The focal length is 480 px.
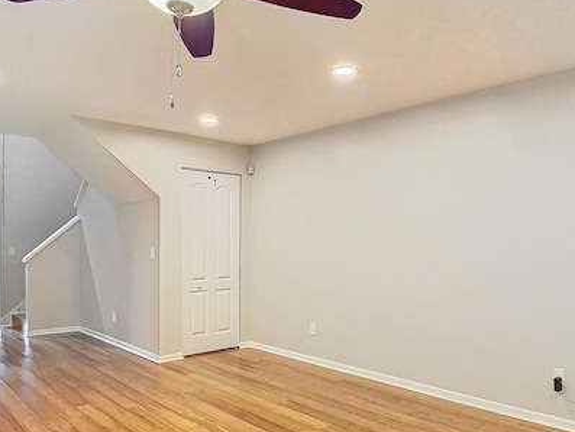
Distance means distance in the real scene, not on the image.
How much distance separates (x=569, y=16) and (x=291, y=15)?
1454 mm

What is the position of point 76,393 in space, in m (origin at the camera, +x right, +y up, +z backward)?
(-1.81, -1.54, -4.17)

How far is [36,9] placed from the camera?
2640mm

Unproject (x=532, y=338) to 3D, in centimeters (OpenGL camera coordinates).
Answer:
(179, -89, -333)

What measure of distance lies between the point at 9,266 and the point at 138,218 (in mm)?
3564

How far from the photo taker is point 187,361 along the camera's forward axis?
5226 mm

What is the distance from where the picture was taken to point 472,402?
362cm

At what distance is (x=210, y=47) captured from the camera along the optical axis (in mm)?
2396

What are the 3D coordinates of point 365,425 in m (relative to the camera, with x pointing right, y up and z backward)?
(0.56, -1.50, -3.29)

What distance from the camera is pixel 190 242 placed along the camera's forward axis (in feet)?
18.3

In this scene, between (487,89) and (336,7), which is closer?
(336,7)

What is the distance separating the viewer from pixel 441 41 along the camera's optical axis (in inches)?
114

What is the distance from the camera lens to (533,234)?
3.39 metres

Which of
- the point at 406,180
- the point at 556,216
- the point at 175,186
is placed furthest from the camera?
the point at 175,186

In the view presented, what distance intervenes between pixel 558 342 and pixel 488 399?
0.72 metres

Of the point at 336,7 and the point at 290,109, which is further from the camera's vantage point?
the point at 290,109

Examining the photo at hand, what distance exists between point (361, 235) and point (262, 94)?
5.29ft

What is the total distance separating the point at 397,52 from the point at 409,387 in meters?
2.76

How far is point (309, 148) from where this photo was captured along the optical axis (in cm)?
532

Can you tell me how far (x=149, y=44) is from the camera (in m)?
3.04

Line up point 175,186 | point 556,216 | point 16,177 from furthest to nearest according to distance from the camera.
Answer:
point 16,177 > point 175,186 > point 556,216

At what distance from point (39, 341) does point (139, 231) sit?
7.57 feet

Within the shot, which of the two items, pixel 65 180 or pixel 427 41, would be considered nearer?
pixel 427 41
